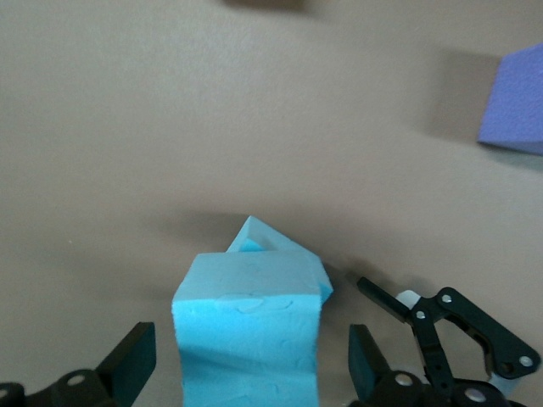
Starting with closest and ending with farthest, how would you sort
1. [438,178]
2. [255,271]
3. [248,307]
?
[248,307] < [255,271] < [438,178]

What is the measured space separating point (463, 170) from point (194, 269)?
0.207 metres

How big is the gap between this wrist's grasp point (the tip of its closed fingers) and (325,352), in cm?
12.8

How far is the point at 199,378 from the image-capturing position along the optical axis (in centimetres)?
12.5

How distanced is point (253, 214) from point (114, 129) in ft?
0.375

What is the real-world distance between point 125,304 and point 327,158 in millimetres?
190

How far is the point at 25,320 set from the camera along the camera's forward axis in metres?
0.253

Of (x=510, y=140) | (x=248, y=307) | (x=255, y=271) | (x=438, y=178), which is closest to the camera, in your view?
(x=248, y=307)

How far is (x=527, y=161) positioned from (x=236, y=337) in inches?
9.81

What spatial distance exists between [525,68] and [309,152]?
0.147 meters

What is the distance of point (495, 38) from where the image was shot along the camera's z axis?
0.737 ft

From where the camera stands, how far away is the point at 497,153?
24.0cm

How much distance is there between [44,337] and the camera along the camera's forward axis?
25.6 centimetres

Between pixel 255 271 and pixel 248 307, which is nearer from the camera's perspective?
pixel 248 307

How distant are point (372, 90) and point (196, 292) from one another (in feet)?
0.601

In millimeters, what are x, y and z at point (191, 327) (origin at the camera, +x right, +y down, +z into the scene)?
(-30, 44, 120)

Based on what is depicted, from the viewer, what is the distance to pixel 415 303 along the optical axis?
0.198m

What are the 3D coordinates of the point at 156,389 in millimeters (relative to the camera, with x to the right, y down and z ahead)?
(-97, 150, 268)

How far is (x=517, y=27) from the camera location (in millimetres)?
224

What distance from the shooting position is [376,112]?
0.231 m

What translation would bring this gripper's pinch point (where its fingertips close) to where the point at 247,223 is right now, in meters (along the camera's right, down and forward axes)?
(-0.008, -0.051, 0.063)

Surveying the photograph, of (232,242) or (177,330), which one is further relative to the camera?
(232,242)

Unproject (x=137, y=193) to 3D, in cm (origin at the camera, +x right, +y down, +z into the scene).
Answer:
(-9.9, -1.0, 23.7)

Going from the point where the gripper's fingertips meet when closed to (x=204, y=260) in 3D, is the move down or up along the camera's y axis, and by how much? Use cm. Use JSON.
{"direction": "up", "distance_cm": 3.7}

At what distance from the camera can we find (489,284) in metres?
0.260

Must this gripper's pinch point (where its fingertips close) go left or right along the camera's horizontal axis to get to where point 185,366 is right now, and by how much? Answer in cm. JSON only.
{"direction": "left", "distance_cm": 2.3}

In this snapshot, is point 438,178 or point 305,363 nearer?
point 305,363
